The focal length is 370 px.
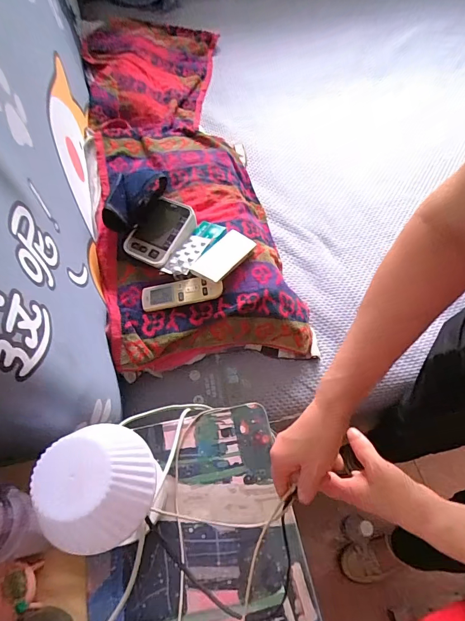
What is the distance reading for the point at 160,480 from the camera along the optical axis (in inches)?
21.33

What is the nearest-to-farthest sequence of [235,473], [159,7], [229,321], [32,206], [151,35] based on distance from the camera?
1. [32,206]
2. [235,473]
3. [229,321]
4. [151,35]
5. [159,7]

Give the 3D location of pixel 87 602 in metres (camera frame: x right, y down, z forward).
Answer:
(-0.193, 0.388, 0.493)

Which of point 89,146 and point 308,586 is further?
point 89,146

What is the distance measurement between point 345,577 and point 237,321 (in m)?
0.81

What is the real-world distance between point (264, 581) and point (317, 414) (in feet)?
0.97

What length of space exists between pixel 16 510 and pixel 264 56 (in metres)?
1.92

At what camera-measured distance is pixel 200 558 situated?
52.3 cm

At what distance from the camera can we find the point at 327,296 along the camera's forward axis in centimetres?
88.0

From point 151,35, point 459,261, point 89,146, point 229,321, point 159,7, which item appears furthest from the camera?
point 159,7

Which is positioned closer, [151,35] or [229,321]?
[229,321]

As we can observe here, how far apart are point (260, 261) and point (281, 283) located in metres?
0.07

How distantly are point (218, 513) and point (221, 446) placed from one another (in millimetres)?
95

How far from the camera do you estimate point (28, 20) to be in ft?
2.63

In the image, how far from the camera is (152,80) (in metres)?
1.21

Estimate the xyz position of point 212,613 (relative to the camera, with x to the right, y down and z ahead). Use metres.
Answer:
(-0.027, 0.403, 0.492)

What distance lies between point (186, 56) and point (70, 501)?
1491 mm

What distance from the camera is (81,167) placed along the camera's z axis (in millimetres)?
837

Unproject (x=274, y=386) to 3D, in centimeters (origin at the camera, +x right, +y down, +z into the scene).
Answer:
(8.8, 15.9, 77.8)

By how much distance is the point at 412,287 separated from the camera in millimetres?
364

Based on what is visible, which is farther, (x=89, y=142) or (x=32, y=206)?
(x=89, y=142)

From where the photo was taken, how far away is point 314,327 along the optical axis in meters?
0.85

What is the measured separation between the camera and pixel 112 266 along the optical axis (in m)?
0.77
